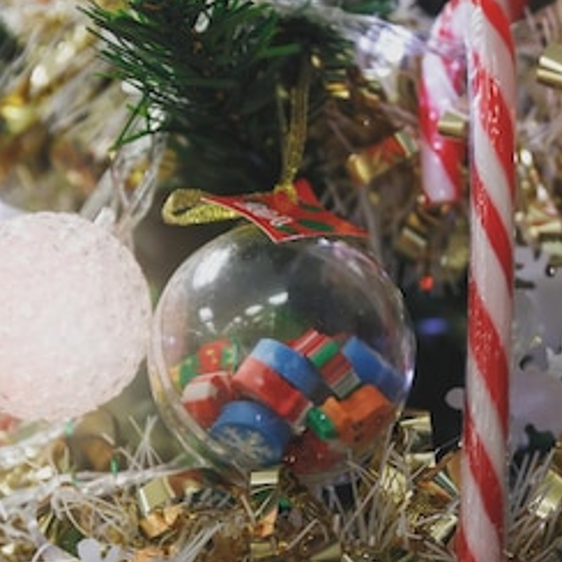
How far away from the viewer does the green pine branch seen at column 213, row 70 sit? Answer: 50.6 centimeters
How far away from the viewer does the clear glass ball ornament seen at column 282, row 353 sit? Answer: 49.0 centimeters
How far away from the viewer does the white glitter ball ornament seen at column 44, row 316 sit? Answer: 50.2 centimeters
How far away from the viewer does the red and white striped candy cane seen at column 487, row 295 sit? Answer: 49.8 centimeters
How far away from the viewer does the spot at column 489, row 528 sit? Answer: 48.7 centimeters
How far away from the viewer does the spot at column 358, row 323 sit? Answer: 49.7 centimeters
